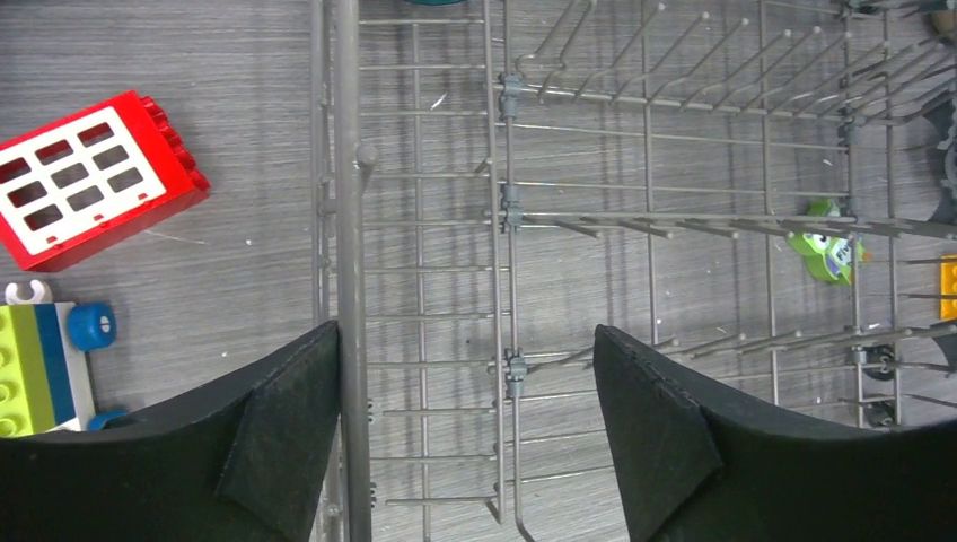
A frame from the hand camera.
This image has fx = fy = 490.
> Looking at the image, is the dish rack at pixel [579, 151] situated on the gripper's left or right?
Hmm, right.
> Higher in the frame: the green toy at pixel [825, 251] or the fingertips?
The green toy at pixel [825, 251] is higher in the frame.
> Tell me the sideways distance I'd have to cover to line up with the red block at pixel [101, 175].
About 20.5 cm left.
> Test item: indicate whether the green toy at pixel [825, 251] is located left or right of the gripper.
right
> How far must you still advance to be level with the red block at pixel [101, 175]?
About 13.0 cm.
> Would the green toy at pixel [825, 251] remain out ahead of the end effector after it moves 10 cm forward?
Yes
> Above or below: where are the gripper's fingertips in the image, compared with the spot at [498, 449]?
The gripper's fingertips appear above the spot at [498, 449] in the image.
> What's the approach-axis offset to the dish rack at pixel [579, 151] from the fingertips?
23.4 cm forward.
